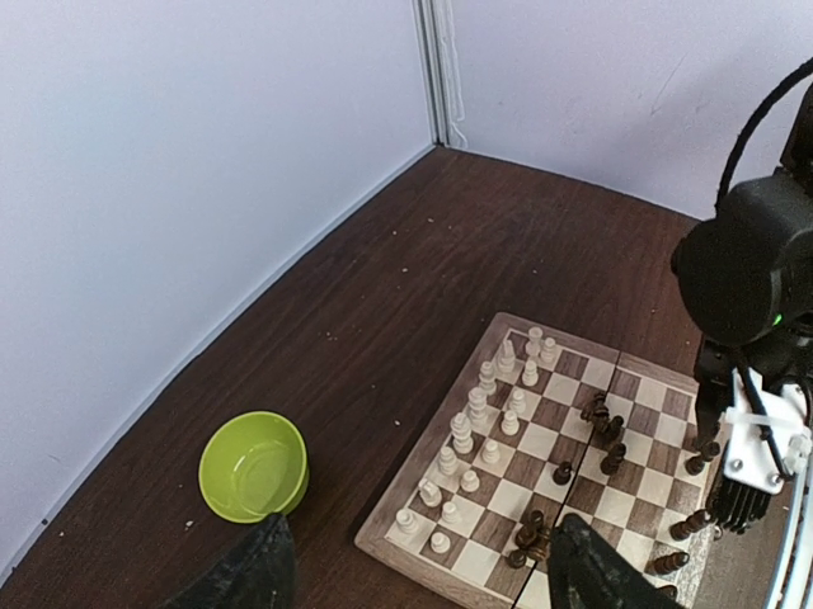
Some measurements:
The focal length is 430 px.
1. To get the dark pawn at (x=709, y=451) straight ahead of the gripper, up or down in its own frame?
Down.
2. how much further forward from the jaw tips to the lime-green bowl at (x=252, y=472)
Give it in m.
0.229 m.
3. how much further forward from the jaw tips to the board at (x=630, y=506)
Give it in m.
0.156 m.
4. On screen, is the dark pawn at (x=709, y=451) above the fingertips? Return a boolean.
True.
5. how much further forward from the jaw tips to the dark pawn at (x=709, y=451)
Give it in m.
0.156 m.
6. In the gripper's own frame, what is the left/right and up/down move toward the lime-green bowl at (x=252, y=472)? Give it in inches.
Left 6.8 in / down 8.6 in.
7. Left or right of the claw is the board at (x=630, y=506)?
Right.
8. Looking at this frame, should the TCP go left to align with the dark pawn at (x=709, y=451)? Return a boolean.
False
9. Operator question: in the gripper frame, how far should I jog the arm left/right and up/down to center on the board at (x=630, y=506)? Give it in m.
Right 0.179 m / down 0.190 m.
